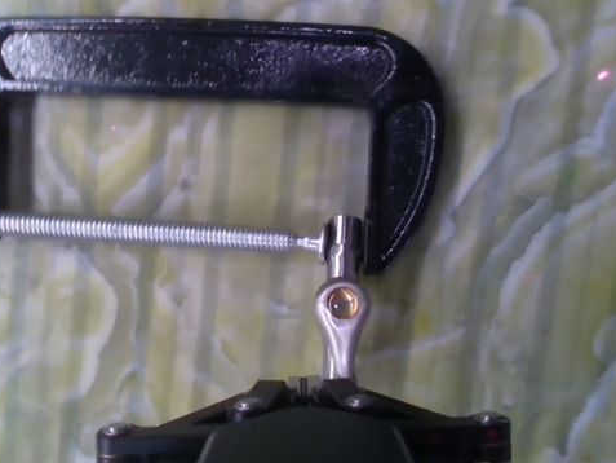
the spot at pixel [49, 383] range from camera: 36.9 centimetres
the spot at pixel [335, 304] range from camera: 27.3 centimetres
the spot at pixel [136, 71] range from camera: 33.3 centimetres
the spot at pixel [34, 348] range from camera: 36.8 centimetres
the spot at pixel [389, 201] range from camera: 32.5 centimetres
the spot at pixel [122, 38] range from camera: 33.2 centimetres
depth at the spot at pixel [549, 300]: 33.9 centimetres
